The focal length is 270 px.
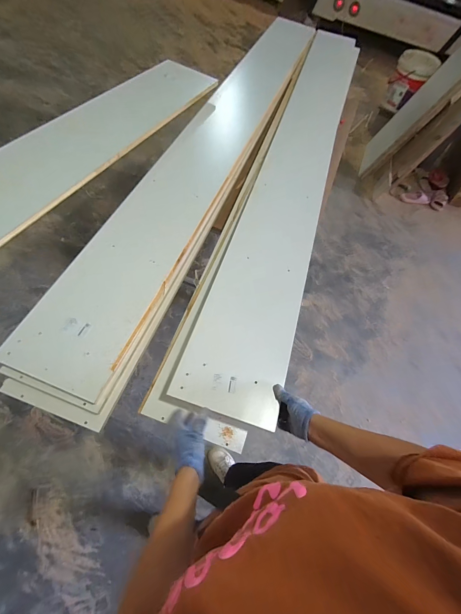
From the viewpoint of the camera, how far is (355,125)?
6.614 ft

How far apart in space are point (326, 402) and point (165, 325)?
862mm

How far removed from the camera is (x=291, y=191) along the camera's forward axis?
2.940 feet

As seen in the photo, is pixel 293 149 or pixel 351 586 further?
pixel 293 149

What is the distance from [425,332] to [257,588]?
144.5 cm

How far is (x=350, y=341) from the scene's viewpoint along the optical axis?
4.500 ft

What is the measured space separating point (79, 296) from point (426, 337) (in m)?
1.48

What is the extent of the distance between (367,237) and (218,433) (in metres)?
1.49

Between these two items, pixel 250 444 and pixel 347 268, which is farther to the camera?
pixel 347 268

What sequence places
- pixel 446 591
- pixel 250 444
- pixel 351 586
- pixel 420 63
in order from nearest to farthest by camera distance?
1. pixel 446 591
2. pixel 351 586
3. pixel 250 444
4. pixel 420 63

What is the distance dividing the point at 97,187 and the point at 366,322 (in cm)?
174.7

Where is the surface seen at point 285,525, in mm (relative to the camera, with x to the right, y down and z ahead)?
(49, 195, 237)

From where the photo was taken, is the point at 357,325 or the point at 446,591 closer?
the point at 446,591

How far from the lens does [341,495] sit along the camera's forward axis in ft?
0.80

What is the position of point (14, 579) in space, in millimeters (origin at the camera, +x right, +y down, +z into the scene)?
(-756, 953, 933)

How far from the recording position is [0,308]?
4.272 ft

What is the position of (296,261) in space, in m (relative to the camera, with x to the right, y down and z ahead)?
(0.190, -0.132, 0.770)

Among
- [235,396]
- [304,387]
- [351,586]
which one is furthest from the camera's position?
[304,387]

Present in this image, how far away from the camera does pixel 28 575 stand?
94.5cm

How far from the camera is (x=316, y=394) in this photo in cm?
128.3

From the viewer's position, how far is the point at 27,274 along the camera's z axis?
140.3 cm

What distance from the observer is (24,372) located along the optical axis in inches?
22.18

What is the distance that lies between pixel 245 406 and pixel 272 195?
67.4 cm
